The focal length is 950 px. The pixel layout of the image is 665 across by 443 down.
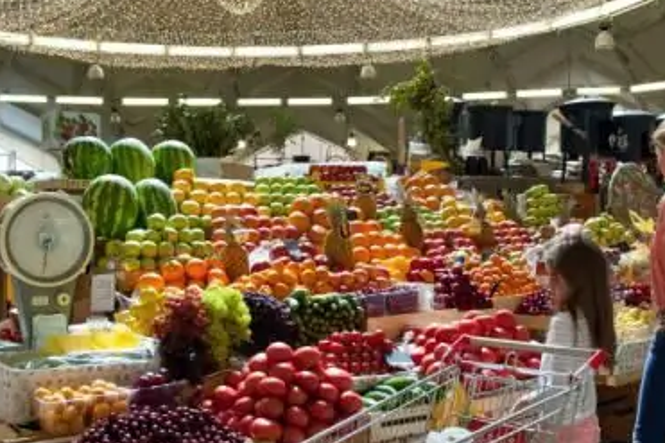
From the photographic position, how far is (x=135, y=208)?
5.19m

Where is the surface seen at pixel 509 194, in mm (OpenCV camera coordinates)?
(1400, -213, 7823)

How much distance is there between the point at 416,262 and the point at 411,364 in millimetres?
1668

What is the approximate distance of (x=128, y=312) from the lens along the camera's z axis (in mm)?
4123

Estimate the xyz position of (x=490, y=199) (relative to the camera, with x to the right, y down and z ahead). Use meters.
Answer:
(1.25, -0.17, 7.83)

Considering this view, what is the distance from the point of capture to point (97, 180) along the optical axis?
5.17 meters

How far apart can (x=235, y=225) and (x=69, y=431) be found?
252cm

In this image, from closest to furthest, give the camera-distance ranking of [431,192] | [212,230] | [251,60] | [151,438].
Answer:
1. [151,438]
2. [212,230]
3. [431,192]
4. [251,60]

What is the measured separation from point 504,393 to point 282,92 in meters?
23.8

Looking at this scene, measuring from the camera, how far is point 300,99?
86.6 feet

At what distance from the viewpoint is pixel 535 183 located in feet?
27.7

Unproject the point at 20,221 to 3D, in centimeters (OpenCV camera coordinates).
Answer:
(-117, 0, 348)

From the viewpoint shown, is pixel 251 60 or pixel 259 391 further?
pixel 251 60

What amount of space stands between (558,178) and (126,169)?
4.14 meters

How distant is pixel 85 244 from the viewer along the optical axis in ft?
11.9

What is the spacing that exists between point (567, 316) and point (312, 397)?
35.5 inches

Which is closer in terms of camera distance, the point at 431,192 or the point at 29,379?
the point at 29,379

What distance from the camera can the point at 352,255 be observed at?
5528 mm

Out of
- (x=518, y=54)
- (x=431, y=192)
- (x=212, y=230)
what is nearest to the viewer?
(x=212, y=230)

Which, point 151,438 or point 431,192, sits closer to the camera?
point 151,438

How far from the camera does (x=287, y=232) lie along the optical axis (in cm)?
578

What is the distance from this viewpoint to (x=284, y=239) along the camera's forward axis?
571 centimetres

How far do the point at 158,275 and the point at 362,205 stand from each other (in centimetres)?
253
